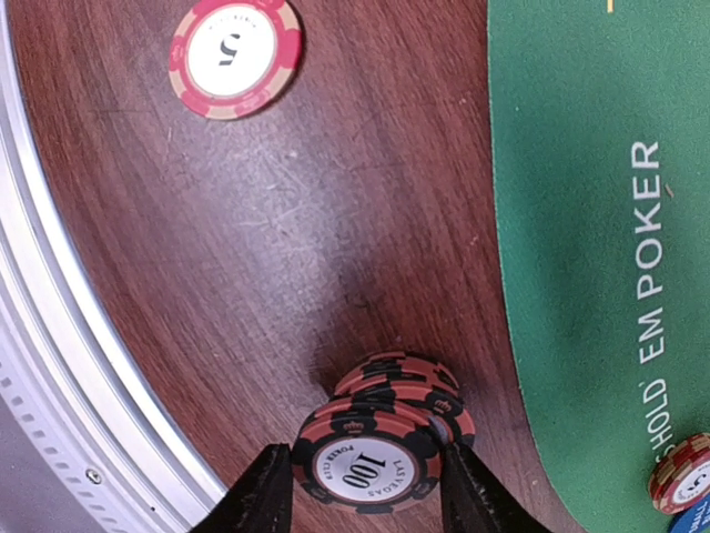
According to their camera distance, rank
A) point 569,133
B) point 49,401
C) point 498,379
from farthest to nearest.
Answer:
point 49,401
point 498,379
point 569,133

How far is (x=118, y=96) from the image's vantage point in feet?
0.309

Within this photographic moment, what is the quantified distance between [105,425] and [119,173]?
111mm

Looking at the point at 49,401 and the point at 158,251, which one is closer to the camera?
the point at 158,251

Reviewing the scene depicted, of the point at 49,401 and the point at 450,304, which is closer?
the point at 450,304

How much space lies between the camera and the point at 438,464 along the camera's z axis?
81mm

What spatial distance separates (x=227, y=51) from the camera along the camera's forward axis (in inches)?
3.40

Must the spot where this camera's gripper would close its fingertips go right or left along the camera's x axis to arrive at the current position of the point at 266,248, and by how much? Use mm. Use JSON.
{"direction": "left", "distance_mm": 28}

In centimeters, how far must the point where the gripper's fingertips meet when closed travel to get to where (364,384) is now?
2.4

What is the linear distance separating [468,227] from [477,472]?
61 mm

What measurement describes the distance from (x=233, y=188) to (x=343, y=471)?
80mm

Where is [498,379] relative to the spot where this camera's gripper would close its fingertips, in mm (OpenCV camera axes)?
(41, -19, 14)

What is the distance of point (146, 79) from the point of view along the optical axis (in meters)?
0.092

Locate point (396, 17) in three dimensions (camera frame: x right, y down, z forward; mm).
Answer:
(9, -64, 83)

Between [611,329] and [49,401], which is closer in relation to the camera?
[611,329]

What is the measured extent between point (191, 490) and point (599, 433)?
0.552 feet

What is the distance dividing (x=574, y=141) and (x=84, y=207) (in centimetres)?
15.4

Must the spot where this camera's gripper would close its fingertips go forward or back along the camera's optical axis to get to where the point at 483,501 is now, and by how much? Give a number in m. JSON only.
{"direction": "back", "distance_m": 0.028}

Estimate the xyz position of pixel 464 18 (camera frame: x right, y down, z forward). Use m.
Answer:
(0.027, -0.064, 0.081)

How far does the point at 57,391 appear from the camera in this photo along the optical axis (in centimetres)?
12.9

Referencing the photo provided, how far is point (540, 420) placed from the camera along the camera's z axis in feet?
0.350

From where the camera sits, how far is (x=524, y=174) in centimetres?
8.8

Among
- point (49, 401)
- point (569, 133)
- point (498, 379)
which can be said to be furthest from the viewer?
point (49, 401)

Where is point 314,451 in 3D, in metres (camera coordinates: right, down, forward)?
(-0.011, 0.046, 0.084)

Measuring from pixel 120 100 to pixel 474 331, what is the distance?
0.130m

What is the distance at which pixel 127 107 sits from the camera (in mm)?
95

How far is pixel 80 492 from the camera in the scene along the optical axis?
15.0cm
